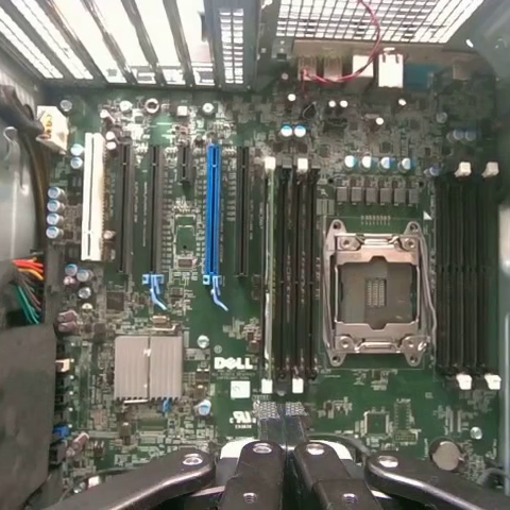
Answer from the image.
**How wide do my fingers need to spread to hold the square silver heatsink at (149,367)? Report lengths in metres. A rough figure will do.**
~0.05 metres

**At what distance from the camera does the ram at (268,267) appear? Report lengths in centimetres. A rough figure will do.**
~29 centimetres

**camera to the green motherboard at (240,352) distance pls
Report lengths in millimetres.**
~294 millimetres

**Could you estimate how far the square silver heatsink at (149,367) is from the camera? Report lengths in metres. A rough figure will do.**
~0.28 metres

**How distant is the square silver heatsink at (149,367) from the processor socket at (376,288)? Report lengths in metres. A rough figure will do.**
~0.17 metres

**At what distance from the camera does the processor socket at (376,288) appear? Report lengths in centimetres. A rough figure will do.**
~30 centimetres

